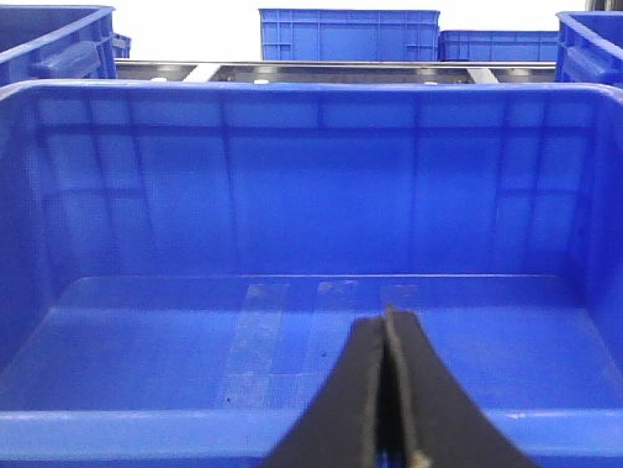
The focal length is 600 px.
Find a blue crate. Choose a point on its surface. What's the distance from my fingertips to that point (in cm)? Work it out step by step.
Where the fingertips would meet: pixel (385, 359), depth ≈ 11.7 cm
Blue crate: pixel (296, 35), depth ≈ 125.4 cm
Forward = object depth - fingertip depth = 125.4 - 11.7 = 113.7 cm
Right of the fingertips ≈ -17.8 cm
Down from the fingertips ≈ -36.4 cm
Total distance = √(forward² + right² + down²) = √(113.7² + (-17.8)² + (-36.4)²) = 120.7 cm
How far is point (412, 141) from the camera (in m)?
0.430
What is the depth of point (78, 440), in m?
0.151
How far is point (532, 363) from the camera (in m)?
0.397
